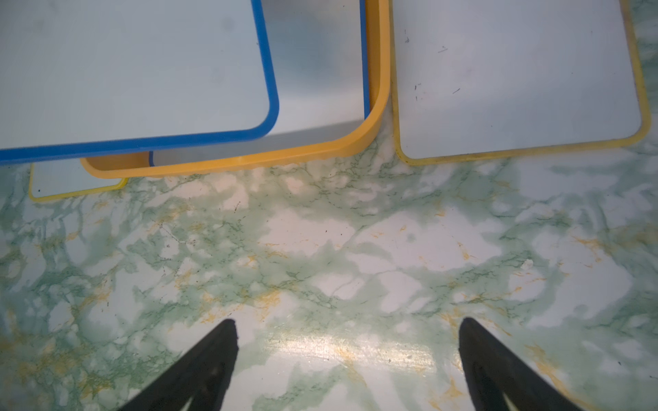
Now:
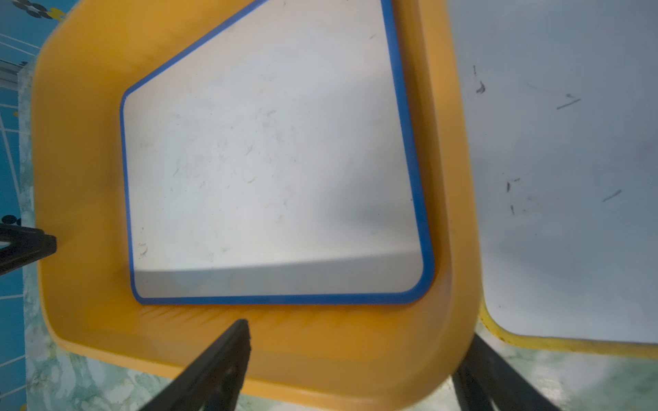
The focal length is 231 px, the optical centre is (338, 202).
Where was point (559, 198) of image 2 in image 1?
[437, 93]
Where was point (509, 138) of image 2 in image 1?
[417, 65]
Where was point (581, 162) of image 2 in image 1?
[446, 77]
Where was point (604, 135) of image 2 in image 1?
[456, 65]
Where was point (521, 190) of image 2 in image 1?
[421, 89]
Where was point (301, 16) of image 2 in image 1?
out of view
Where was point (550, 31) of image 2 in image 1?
[438, 18]
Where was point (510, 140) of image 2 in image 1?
[418, 66]
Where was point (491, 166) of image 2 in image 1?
[408, 78]
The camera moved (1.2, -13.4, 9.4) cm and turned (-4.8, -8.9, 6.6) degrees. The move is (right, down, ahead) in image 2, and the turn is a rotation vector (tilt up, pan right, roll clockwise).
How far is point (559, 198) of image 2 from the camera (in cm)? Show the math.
Match in image 1: (437, 93)
Lens distortion: small, but non-square pixels can throw off triangulation
Depth by eye ≈ 11.5 cm
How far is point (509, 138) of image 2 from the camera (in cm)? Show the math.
Match in image 1: (417, 65)
Lens distortion: small, but non-square pixels can throw off triangulation
Depth by eye ≈ 12.3 cm
